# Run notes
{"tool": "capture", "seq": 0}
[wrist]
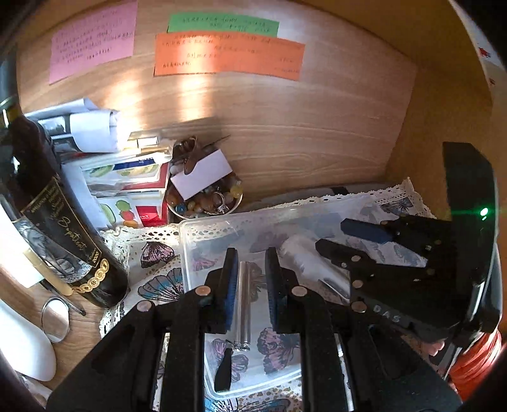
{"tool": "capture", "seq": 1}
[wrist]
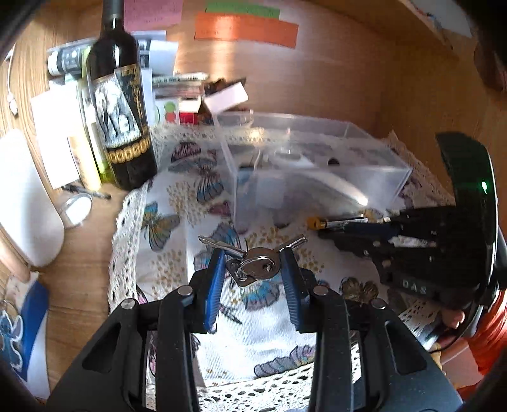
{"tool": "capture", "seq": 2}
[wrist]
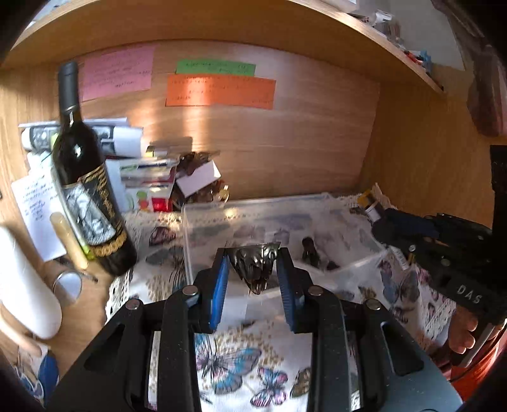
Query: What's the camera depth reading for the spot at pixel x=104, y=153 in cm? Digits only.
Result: 20.1
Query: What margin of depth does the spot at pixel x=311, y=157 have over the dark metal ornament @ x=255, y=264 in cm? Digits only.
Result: 33.1
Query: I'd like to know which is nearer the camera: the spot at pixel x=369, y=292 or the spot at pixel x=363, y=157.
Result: spot at pixel x=369, y=292
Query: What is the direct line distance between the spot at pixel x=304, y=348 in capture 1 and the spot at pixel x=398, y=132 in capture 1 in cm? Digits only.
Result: 55.3
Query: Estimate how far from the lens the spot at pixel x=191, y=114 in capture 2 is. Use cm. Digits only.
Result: 32.0
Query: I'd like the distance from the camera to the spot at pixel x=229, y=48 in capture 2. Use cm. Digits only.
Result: 26.3
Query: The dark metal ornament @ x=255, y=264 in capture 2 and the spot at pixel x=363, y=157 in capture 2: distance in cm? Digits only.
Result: 52.9
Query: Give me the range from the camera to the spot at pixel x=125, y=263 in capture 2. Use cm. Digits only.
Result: 23.1
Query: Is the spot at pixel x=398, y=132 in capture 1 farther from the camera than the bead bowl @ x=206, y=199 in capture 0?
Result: yes
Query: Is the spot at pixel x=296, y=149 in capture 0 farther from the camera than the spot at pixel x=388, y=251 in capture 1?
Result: yes
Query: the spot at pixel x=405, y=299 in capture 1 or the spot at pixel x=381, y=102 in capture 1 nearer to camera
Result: spot at pixel x=405, y=299 in capture 1
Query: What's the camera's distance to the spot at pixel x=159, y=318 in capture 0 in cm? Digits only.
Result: 6.3
